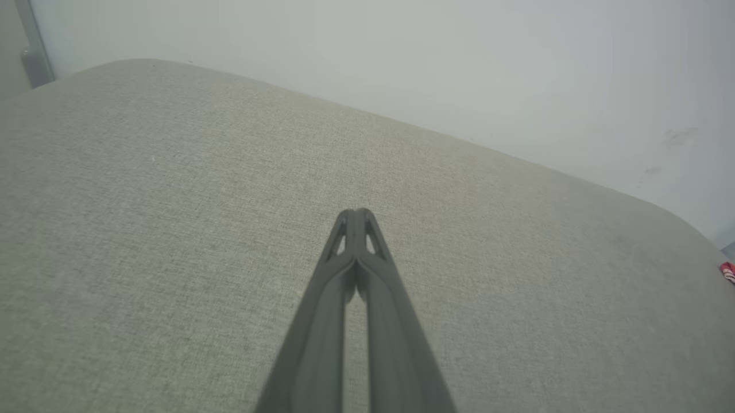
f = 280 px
(1) Of the spot at (593,270) and the spot at (282,217), which is a longer way from the camera?
[a] the spot at (282,217)
[b] the spot at (593,270)
Solution: b
(2) I need to know if the spot at (674,240) is closer than 20 centimetres to the camera.
[a] Yes
[b] No
Solution: b
(3) Work out how far the spot at (202,299) is from the spot at (223,162).
[a] 5.4 centimetres
[b] 13.0 centimetres
[c] 8.4 centimetres
Solution: b
(4) If you measured from the camera, would the spot at (619,268) or the spot at (627,29) be closer?
[a] the spot at (619,268)
[b] the spot at (627,29)
Solution: a
(5) In this picture, how far from the camera is the spot at (202,299)?
[a] 8.6 centimetres
[b] 16.2 centimetres
Solution: b
(6) i need the depth for the spot at (223,162)
[a] 36.9 centimetres
[b] 24.9 centimetres
Solution: b
(7) Can you estimate how far the spot at (619,268) is from the spot at (282,217)?
[a] 35.4 centimetres
[b] 17.9 centimetres
Solution: a
(8) The spot at (674,240) from the spot at (627,29), distance?
[a] 39.0 centimetres
[b] 77.9 centimetres
[c] 310.3 centimetres
[d] 155.5 centimetres
Solution: a
